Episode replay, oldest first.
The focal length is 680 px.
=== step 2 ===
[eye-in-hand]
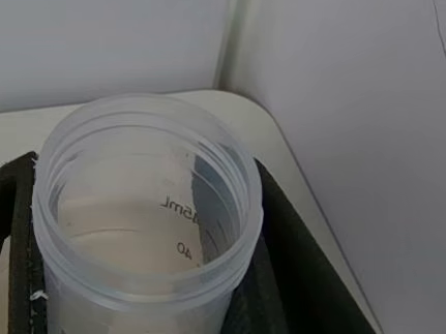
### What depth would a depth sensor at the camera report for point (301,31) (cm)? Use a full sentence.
The z-distance from the camera to point (301,31) is 27.1 cm.

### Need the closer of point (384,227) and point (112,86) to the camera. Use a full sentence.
Comparing point (384,227) with point (112,86), the nearer to the camera is point (384,227).

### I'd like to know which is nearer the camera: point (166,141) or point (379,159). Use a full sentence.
Between point (379,159) and point (166,141), the nearer to the camera turns out to be point (166,141).

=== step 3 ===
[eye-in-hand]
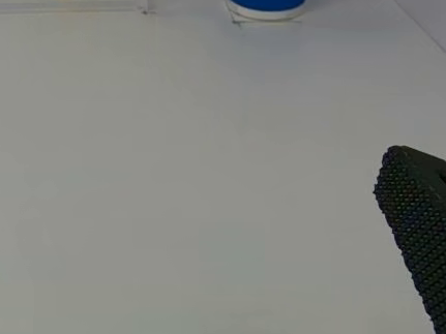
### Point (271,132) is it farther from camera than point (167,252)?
Yep.

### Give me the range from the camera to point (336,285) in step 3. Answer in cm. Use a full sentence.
By my estimate, point (336,285) in step 3 is 30.6 cm from the camera.

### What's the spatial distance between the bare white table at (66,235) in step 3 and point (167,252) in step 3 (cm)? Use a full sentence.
The estimated distance from point (167,252) in step 3 to the bare white table at (66,235) in step 3 is 4.8 cm.

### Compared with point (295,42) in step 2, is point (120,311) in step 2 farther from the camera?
Nope.

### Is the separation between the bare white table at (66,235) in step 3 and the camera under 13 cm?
Nope.

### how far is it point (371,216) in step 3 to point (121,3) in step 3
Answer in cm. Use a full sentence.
Point (371,216) in step 3 and point (121,3) in step 3 are 27.8 cm apart.

